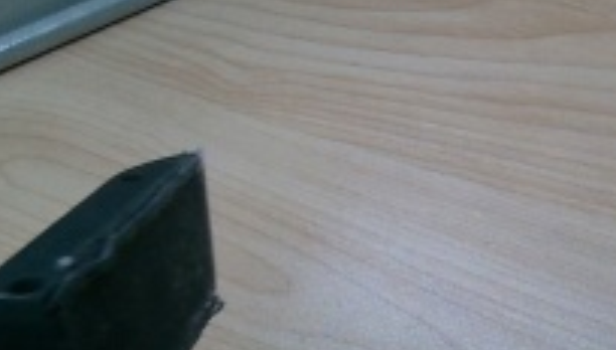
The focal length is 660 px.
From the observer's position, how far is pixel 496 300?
0.149 meters

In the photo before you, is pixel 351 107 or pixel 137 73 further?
pixel 137 73

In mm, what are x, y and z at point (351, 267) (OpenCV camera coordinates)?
(11, 23, 164)

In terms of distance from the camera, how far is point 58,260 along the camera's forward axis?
0.072 meters

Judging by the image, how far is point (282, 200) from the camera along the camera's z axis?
183mm

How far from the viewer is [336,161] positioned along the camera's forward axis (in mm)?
188

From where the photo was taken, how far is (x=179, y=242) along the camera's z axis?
9.1 centimetres

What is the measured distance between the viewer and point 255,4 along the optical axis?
0.816 ft

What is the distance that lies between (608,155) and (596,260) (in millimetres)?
36

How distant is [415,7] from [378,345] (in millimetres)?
130

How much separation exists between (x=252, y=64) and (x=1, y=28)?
95 millimetres

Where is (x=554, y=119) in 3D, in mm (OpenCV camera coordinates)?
(72, -16, 184)

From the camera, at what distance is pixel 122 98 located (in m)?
0.225

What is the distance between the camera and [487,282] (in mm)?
153

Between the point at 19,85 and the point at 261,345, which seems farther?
the point at 19,85

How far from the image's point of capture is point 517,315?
0.146 meters

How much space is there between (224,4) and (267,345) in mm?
143

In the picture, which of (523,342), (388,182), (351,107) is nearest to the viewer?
(523,342)

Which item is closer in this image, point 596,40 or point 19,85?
point 596,40

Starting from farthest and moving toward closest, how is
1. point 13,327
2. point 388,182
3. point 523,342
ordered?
point 388,182
point 523,342
point 13,327

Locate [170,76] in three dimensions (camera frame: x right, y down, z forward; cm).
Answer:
(-4.4, -3.3, 22.8)

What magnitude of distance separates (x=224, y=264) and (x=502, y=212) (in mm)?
72

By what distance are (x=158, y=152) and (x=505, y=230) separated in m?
0.104
